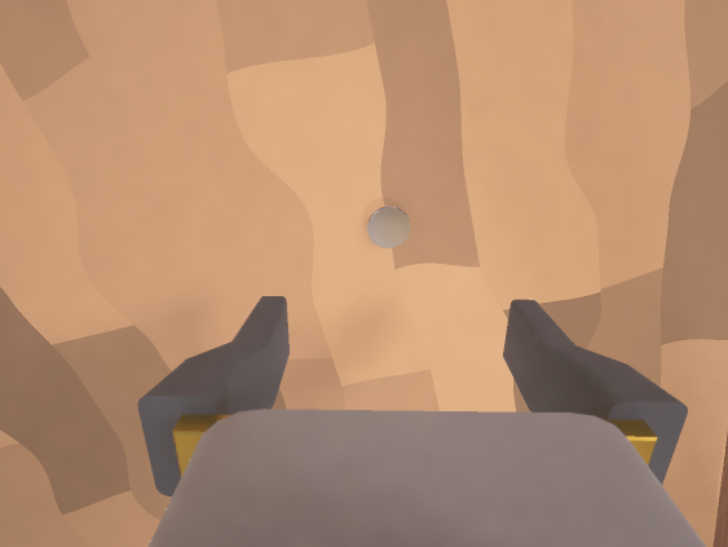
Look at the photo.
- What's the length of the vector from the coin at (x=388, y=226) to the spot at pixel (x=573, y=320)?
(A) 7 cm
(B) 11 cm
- (B)
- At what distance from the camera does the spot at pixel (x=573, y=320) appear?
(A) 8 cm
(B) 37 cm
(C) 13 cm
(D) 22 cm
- (D)
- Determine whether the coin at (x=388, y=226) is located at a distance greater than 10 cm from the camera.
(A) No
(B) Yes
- (B)
